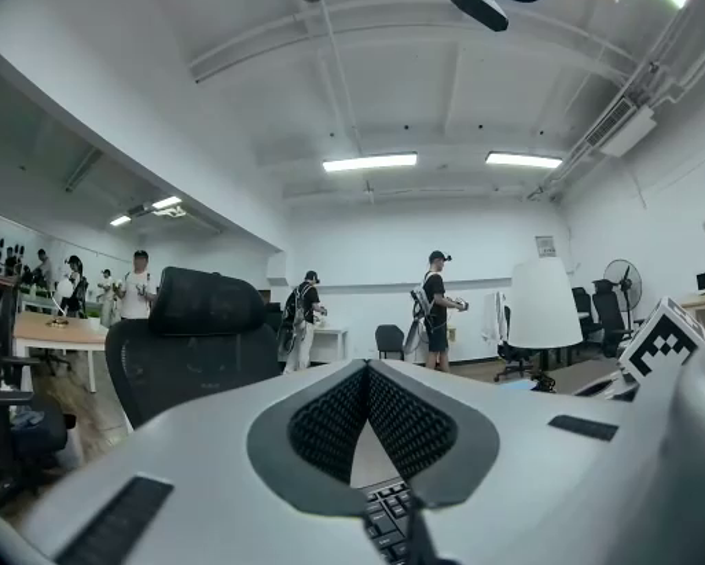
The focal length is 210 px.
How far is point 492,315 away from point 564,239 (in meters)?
3.125

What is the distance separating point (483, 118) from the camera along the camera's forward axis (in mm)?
2054

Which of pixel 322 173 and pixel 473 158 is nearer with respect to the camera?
pixel 473 158

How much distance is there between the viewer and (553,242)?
3158 mm

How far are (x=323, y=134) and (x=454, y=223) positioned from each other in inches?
111.06

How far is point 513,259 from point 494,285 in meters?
0.671

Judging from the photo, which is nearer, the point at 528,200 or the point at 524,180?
the point at 524,180

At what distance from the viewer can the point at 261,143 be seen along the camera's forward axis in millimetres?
2708

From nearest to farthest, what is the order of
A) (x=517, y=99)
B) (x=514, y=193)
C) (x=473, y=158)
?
(x=517, y=99), (x=473, y=158), (x=514, y=193)

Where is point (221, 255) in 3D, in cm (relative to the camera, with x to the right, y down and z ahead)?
(-306.0, -57.8, 445.2)

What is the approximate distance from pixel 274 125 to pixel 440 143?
2401mm

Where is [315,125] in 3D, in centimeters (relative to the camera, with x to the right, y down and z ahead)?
(-56.8, -218.1, 242.4)

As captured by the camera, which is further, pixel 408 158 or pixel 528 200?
pixel 528 200

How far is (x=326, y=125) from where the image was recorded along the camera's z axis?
2426mm

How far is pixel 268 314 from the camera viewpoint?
3776 mm

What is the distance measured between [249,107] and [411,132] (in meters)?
2.290

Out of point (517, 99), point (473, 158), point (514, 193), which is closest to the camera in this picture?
point (517, 99)

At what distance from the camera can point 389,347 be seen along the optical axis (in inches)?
125.82

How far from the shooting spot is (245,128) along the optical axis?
236.9 cm

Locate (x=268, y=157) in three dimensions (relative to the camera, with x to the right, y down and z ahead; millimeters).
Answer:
(-1395, -1975, 2886)

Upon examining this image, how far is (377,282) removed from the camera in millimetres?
3788

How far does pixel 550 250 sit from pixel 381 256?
3.589m

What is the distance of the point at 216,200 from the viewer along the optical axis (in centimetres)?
221.8
